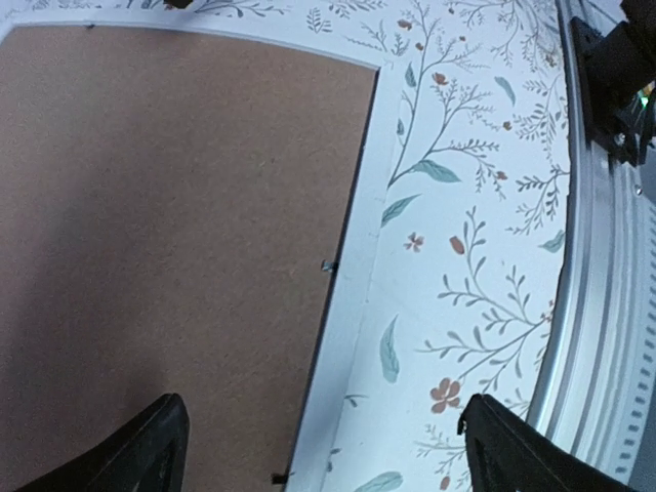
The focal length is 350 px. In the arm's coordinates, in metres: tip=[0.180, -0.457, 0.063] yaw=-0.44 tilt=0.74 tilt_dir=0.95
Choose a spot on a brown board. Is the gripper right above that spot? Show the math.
Brown board: pixel (178, 166)
Spot straight below the gripper: (306, 391)
Gap right in the image ≈ -0.069 m
Gap up in the image ≈ 0.108 m
Image right, in the arm's axes = (cos(yaw), sin(yaw)) = (cos(-0.44), sin(-0.44)) = (0.905, -0.426)
Image up, in the arm's axes = (-sin(yaw), cos(yaw)) = (0.426, 0.905)
Move = gap right × image right + gap up × image up = -0.069 × (0.905, -0.426) + 0.108 × (0.426, 0.905) = (-0.016, 0.127) m
Goal = tip + move = (0.180, -0.457) + (-0.016, 0.127) = (0.164, -0.330) m
Length of the move = √((-0.016)² + 0.127²) = 0.128 m
Lined up (within 0.02 m)? 0.128 ≥ 0.02, so no
